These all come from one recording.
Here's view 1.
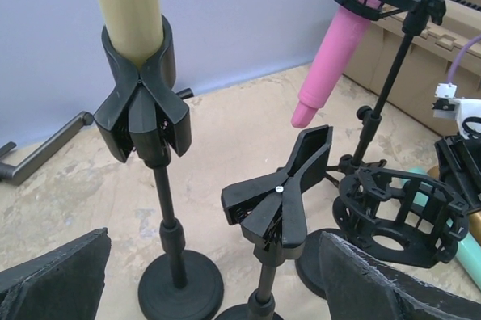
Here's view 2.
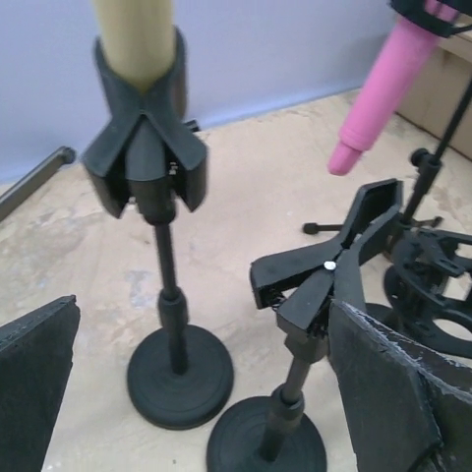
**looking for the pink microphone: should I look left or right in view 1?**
right

